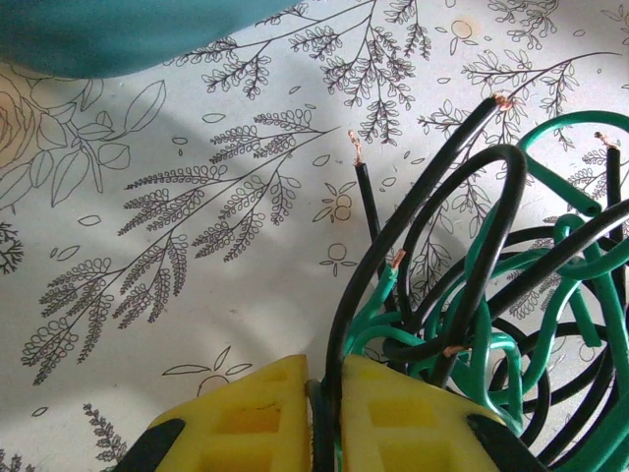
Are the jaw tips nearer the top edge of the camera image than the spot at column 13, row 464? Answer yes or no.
yes
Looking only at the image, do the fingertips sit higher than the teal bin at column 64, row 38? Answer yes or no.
no
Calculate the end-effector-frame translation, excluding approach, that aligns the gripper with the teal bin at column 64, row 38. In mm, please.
left: 61 mm / up: 75 mm
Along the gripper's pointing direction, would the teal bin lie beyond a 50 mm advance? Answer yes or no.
no
